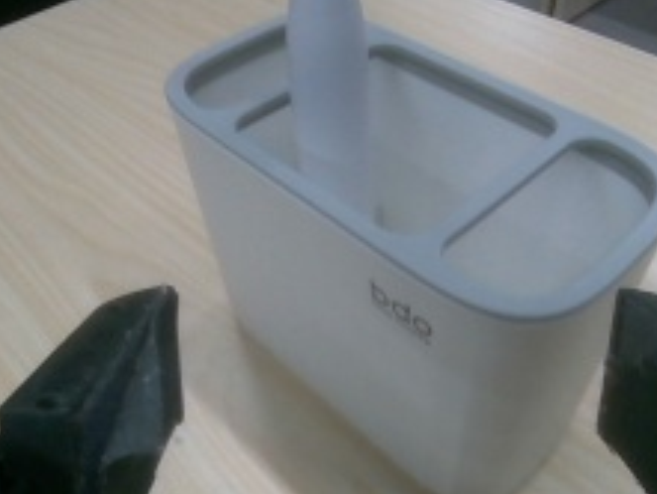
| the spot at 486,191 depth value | 16.5 cm |
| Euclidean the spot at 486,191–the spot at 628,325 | 7.8 cm |
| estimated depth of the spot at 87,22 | 48.1 cm |
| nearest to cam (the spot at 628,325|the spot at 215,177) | the spot at 628,325 |
